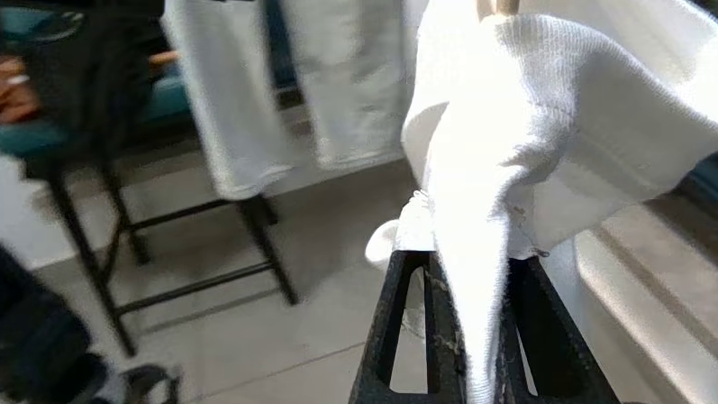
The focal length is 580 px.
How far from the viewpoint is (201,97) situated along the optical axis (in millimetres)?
1006

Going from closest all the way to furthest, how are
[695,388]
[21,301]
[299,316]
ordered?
[21,301]
[695,388]
[299,316]

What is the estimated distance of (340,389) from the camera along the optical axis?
1.23 metres

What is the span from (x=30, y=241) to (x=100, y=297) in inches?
16.48

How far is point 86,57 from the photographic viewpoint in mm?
1127

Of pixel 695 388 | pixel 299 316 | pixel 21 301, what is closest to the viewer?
pixel 21 301

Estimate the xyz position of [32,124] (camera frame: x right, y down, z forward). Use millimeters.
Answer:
(-577, -135, 1104)

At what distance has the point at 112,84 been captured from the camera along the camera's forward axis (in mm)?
1110

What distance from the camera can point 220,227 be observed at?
6.022 feet

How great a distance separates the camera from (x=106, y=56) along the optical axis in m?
1.13

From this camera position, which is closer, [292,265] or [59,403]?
[59,403]

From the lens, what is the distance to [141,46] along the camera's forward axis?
118.3 cm

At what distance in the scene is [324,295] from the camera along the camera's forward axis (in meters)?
1.49

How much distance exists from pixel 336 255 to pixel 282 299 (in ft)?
0.64

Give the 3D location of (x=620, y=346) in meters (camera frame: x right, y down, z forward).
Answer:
(0.516, 0.285, 1.104)

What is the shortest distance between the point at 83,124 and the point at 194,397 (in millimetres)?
618

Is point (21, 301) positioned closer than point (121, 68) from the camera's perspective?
Yes

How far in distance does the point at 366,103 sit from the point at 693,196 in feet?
1.95

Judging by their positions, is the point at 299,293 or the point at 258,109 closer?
the point at 258,109

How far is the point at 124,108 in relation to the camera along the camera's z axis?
111.4 cm

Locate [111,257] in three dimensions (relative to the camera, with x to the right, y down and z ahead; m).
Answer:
(-0.618, 0.141, 1.525)

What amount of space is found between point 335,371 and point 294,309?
0.25 metres

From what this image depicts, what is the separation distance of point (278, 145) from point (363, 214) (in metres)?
0.67
